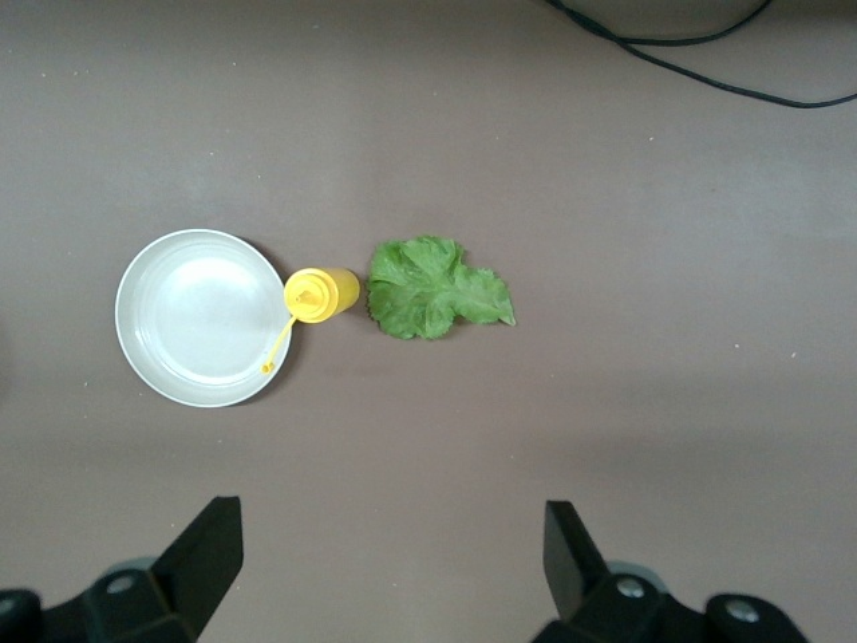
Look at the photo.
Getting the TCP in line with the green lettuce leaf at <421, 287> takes 0.1 inches to the right and 2.1 inches up.
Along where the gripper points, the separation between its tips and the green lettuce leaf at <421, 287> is 15.9 inches.
